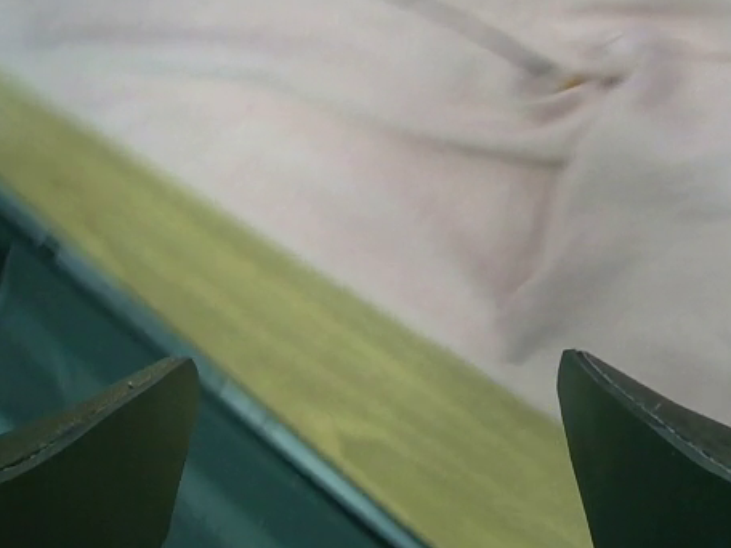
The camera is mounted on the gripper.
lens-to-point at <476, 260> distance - 228 millimetres.
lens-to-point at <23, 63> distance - 340 millimetres.
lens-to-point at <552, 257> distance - 214 millimetres.
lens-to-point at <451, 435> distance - 248 millimetres.
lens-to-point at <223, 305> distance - 299 millimetres.
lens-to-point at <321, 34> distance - 243 millimetres.
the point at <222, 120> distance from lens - 277 millimetres.
